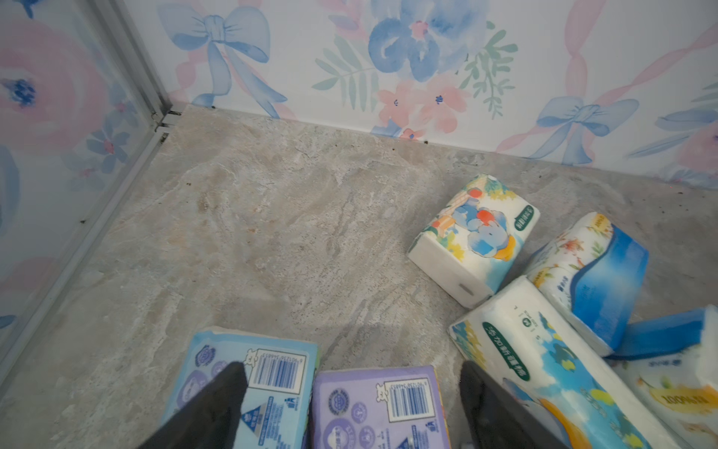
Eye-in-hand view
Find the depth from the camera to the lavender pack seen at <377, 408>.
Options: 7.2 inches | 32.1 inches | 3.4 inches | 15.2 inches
7.2 inches
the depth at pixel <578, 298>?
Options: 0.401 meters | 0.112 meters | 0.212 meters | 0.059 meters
0.212 meters
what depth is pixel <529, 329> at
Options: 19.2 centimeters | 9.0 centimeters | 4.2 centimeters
19.2 centimeters
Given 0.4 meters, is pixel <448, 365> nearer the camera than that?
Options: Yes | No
Yes
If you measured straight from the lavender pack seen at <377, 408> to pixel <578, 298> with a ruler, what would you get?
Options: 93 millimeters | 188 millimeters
188 millimeters
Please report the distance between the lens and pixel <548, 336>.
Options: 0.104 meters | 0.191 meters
0.191 meters
